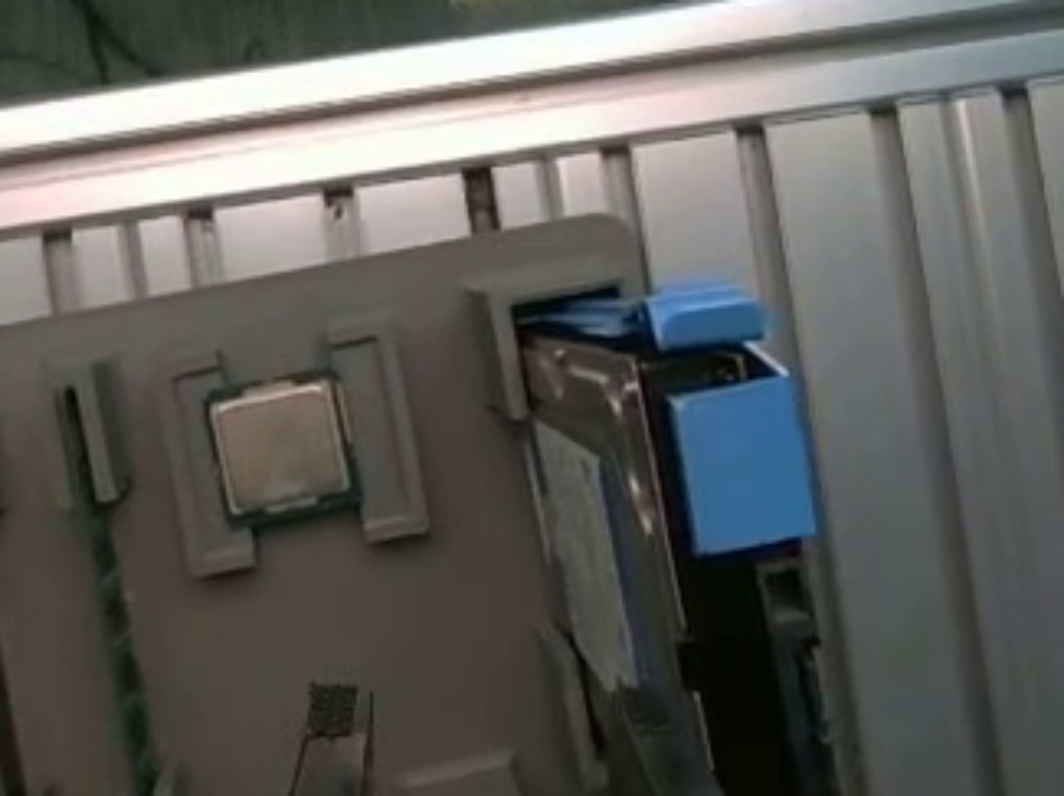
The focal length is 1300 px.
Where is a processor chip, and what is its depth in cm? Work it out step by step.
Location: (276, 434)
Opposite edges: (217, 460), (346, 437)
Size in pixels = √((346 - 217)² + (460 - 437)²) = 131 px
Physical size ≈ 3.5 cm
Depth = focal length · physical size / size in pixels = 1300 · 3.5 / 131 = 34.7 cm
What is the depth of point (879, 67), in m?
0.376
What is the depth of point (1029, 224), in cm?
37.7
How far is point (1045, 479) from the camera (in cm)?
37.4
